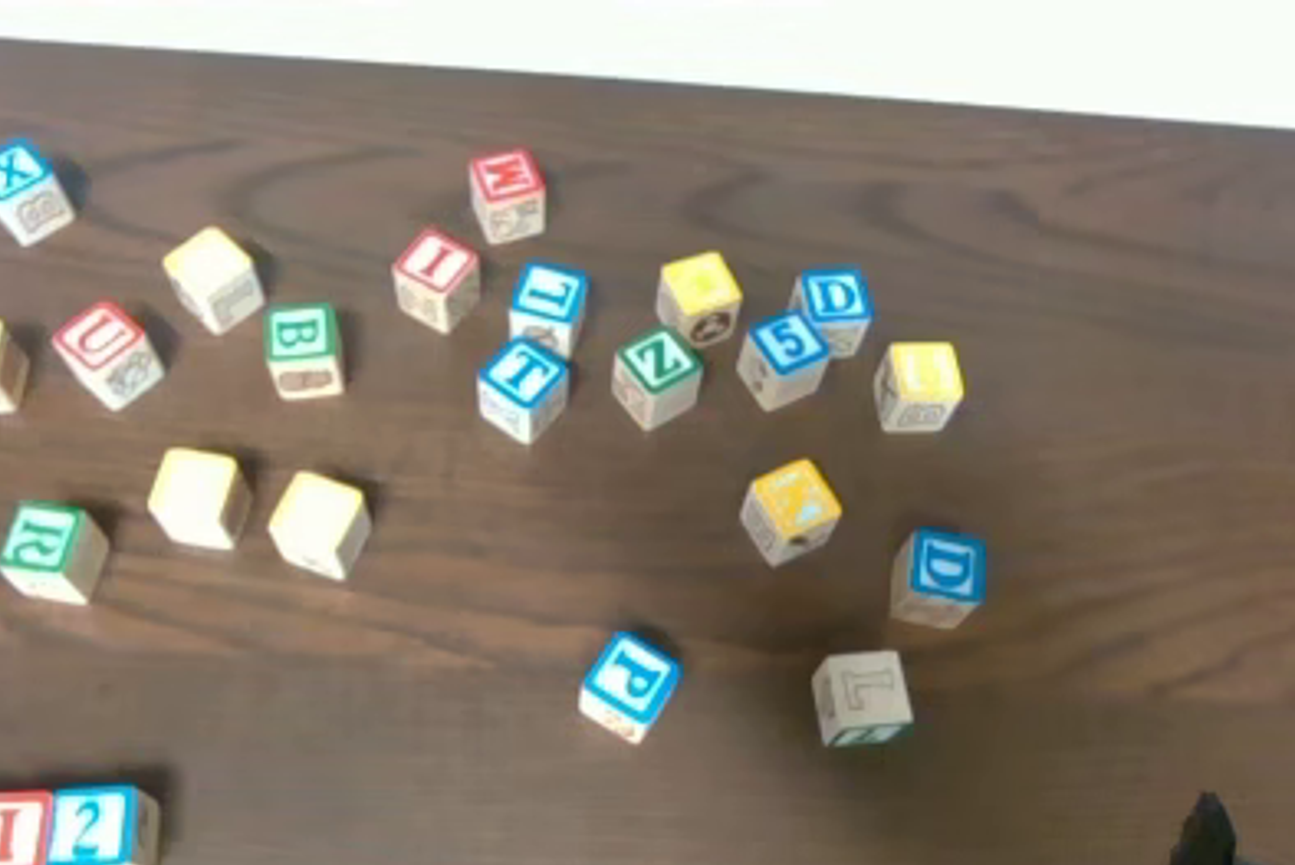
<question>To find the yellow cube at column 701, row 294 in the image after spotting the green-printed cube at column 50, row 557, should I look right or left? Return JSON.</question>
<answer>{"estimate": "right"}</answer>
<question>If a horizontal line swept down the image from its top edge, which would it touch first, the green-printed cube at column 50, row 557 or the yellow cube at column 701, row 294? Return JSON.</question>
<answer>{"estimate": "the yellow cube"}</answer>
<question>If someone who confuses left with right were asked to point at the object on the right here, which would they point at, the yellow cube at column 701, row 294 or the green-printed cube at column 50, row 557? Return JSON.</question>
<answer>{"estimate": "the green-printed cube"}</answer>
